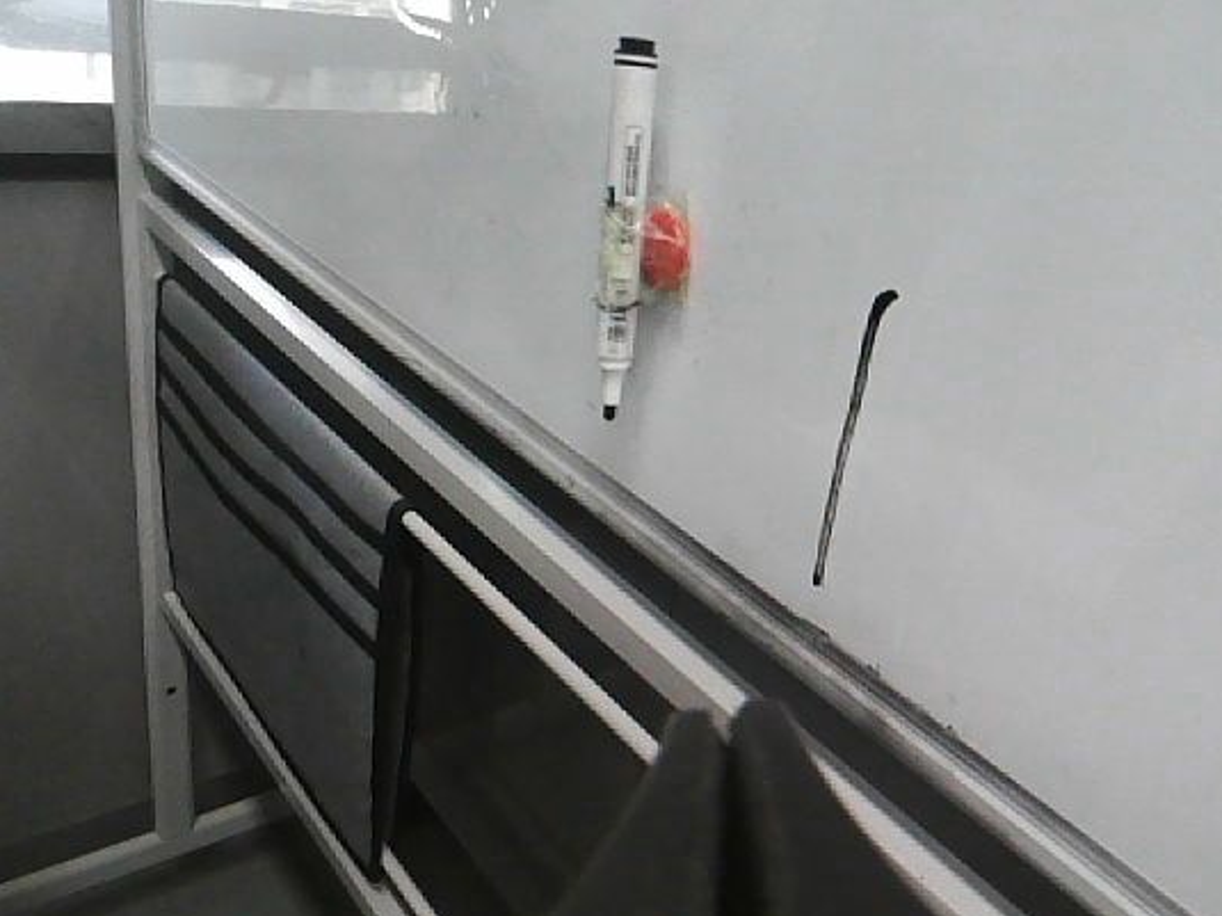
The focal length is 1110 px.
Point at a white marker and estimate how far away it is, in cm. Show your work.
Location: (626, 177)
Edge pixels: (609, 419), (637, 38)
Size in pixels = √((637 - 609)² + (419 - 38)²) = 382 px
True size ≈ 13.7 cm
Distance = focal length × true size / size in pixels = 1110 × 13.7 / 382 = 39.8 cm
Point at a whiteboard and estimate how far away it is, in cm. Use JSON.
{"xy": [1145, 544], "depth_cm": 29.2}
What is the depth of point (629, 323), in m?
0.418
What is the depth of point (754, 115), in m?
0.373
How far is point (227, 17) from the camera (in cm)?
70.6
